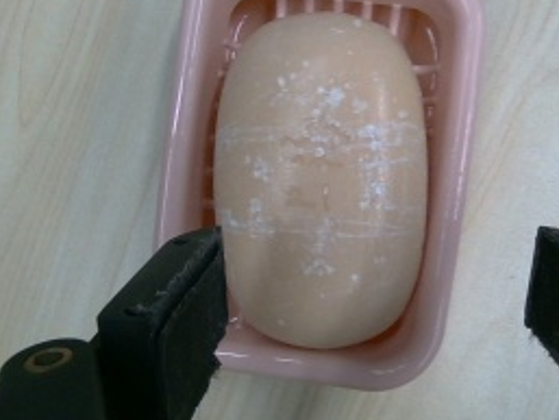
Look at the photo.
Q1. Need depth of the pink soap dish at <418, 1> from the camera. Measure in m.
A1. 0.133 m

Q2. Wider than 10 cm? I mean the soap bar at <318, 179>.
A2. no

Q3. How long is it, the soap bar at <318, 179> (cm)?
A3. 8.8 cm

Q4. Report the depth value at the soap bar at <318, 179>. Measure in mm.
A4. 118 mm

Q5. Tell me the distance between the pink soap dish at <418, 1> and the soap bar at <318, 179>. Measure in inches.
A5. 2.4 in

